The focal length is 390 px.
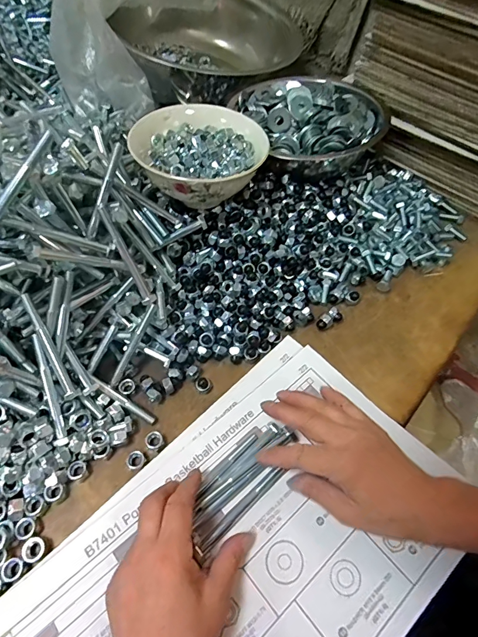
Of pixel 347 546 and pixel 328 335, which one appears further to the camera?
pixel 328 335

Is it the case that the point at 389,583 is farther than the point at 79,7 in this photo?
No

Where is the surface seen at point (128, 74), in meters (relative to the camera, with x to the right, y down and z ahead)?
(-0.162, -0.358, 0.567)

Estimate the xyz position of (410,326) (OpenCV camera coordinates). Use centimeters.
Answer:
(20.8, 1.0, 46.8)

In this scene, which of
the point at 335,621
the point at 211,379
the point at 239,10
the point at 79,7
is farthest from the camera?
the point at 239,10

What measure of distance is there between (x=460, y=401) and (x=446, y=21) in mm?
1027

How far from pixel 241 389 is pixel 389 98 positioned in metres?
0.444

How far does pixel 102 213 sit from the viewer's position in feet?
1.206

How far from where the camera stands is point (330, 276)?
48.8 centimetres

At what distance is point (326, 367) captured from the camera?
41.5cm

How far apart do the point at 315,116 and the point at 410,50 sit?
0.154m

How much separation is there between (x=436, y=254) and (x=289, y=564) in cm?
40.9

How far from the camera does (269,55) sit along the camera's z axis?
725mm

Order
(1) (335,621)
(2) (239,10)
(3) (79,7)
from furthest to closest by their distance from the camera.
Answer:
(2) (239,10)
(3) (79,7)
(1) (335,621)

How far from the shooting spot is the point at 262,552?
0.328 metres

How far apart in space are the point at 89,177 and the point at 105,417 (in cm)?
23.1

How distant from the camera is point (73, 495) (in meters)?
0.361

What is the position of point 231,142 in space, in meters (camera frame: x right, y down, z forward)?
(-0.008, -0.195, 0.428)

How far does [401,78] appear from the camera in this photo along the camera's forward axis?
508 millimetres

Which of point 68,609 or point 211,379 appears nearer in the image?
point 68,609

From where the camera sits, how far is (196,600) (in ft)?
0.851

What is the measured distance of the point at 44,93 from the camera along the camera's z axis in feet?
2.228

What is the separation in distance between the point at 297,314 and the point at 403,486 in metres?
0.215
